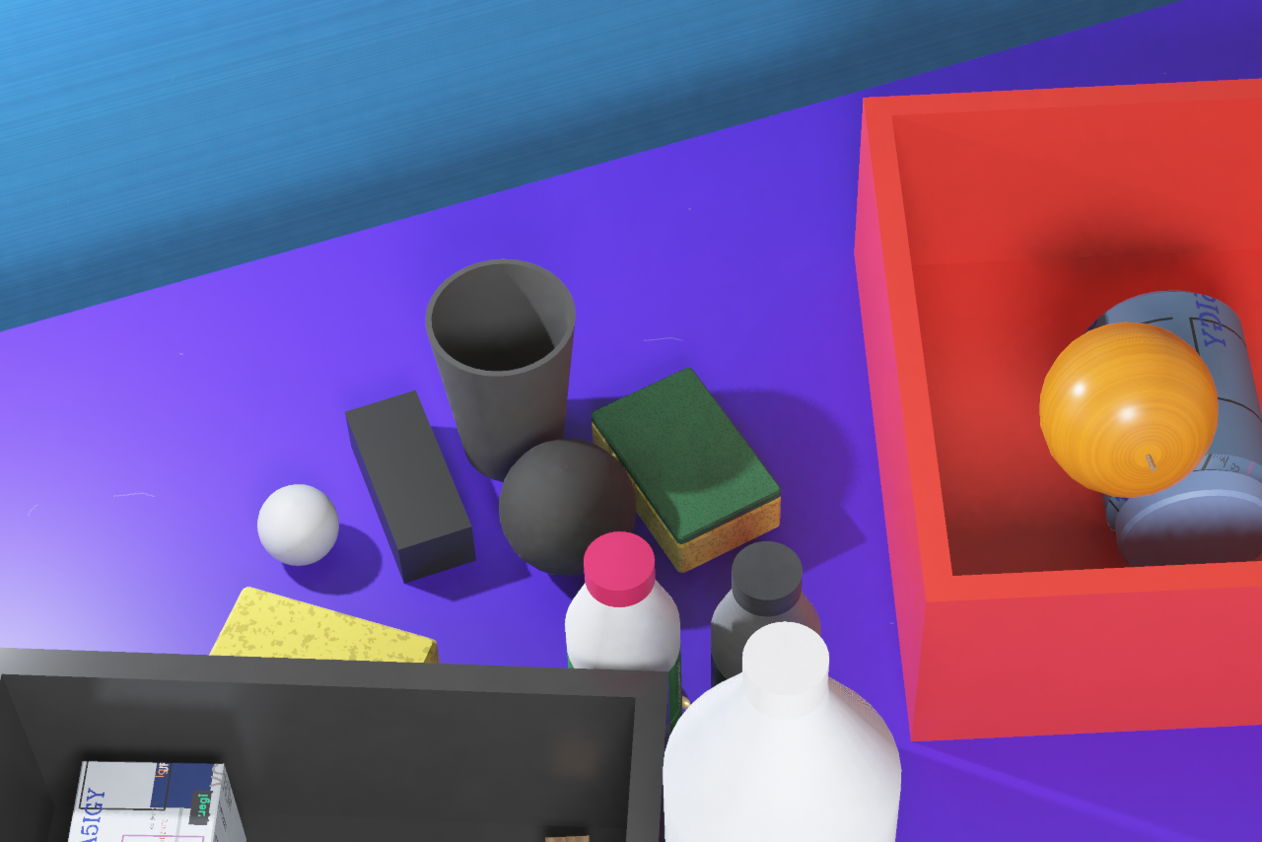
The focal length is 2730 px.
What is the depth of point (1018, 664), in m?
1.228
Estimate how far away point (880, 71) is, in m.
1.737
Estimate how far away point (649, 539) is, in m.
1.353
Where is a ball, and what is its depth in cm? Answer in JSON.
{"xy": [298, 525], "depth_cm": 132.0}
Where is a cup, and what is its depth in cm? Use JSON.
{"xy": [497, 337], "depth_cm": 136.6}
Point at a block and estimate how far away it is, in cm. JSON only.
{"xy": [410, 486], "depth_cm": 134.0}
